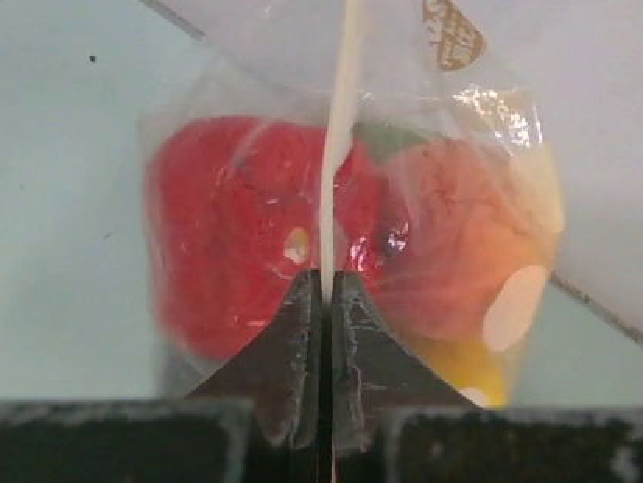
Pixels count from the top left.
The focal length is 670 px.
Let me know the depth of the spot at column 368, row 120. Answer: Somewhere near 19.5 cm.
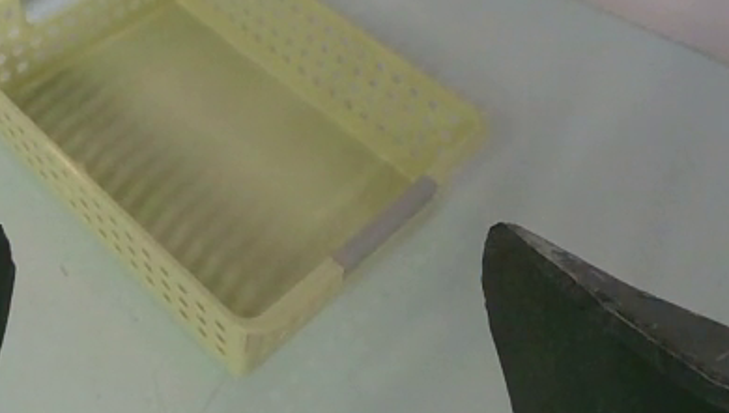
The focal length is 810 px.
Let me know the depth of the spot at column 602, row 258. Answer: Somewhere near 55.5 cm.
